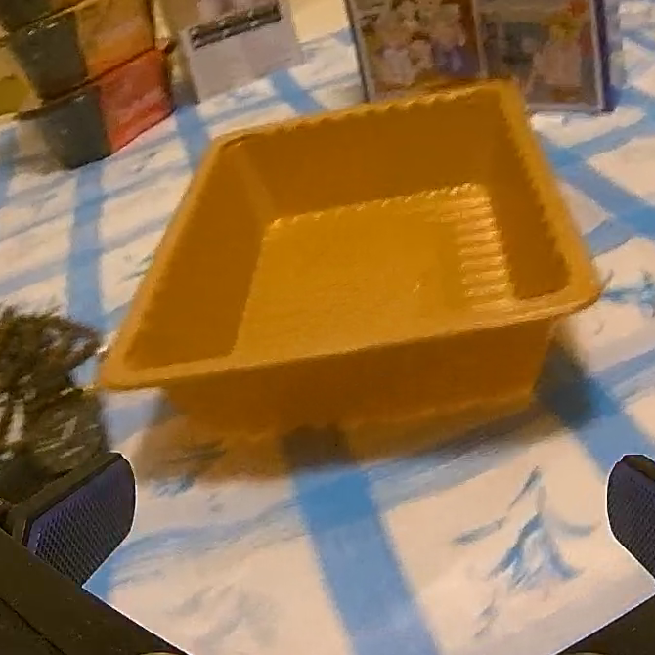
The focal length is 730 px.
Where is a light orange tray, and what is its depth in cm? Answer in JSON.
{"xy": [217, 216], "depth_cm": 44.7}
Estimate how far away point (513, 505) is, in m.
0.277
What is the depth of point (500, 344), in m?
0.303
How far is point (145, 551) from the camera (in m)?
0.290
